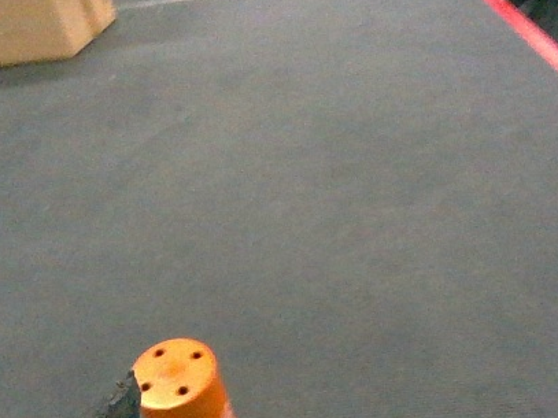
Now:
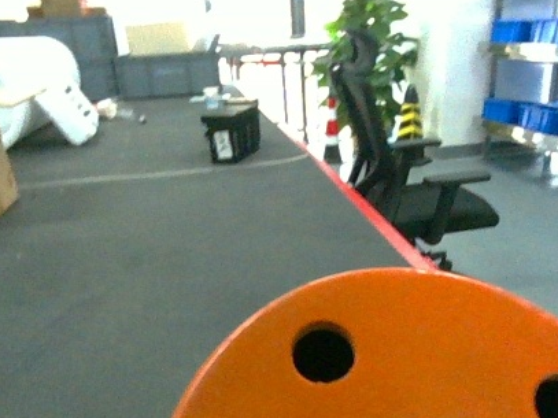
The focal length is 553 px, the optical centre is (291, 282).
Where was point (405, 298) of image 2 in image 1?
moved
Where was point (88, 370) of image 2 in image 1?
[177, 196]
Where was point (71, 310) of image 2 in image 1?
[164, 133]
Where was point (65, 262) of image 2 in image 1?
[159, 83]
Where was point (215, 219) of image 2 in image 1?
[326, 36]
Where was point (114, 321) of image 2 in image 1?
[208, 145]
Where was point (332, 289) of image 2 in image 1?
moved
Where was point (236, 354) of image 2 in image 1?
moved
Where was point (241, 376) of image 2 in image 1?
moved
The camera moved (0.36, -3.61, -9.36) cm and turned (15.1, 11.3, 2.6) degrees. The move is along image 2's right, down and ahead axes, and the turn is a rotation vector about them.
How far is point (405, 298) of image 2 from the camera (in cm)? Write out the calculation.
In image 1: it moved, so can't triangulate
Depth ~ 8.7 cm
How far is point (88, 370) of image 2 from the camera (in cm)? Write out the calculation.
In image 1: (177, 196)
Lens distortion: small
Without the rotation = (177, 196) rotated by (-15.1, -11.3, -2.6) degrees = (57, 351)
Parallax in x = 57 - 88 = -31 px
Pixels from centre = 57 - 291 = -234 px
Depth = (focal length * move right - pixels from centre * move ahead) / parallax = (553 * 0.36 - (-234) * (-9.36)) / (-31) = (199.08 - 2190.24) / (-31) = -1991.16 / (-31) = 64.2 cm
